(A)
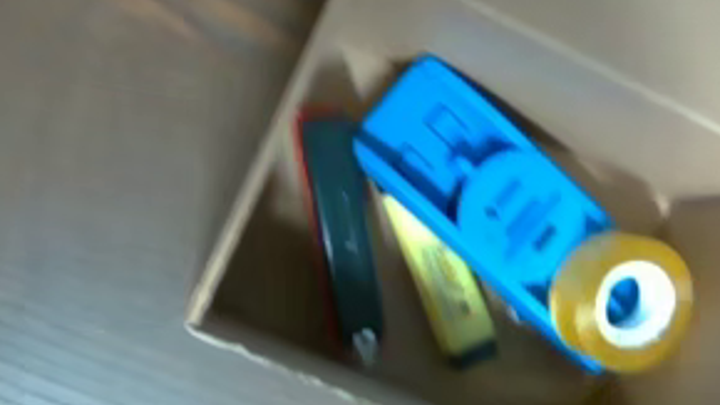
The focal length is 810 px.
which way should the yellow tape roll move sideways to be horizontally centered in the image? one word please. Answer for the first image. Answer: Left.
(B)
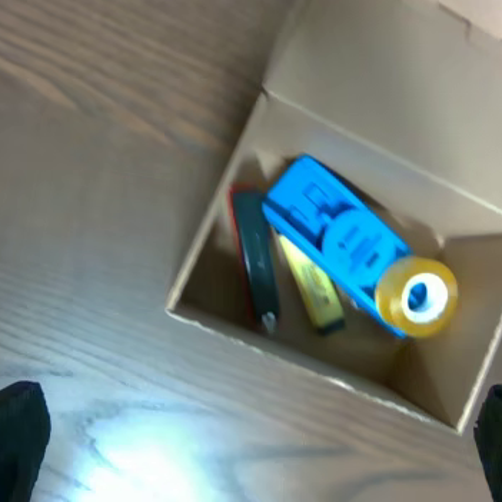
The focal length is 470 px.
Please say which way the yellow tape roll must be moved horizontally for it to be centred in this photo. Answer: Left.
